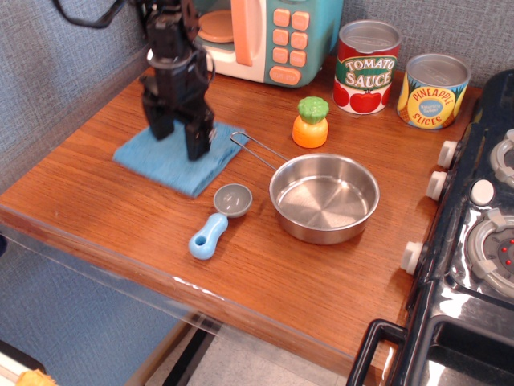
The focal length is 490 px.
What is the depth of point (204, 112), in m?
0.47
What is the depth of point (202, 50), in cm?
46.6
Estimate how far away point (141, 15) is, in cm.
42.7
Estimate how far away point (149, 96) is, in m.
0.51
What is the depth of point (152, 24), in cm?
42.6
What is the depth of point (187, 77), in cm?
46.8
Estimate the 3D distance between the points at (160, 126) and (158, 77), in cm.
7.3
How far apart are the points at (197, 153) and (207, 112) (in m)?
0.06
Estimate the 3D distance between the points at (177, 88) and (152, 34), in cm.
5.4
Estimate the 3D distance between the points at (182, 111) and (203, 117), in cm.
4.4
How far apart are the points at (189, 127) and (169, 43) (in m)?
0.08
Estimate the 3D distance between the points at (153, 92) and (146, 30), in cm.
7.8
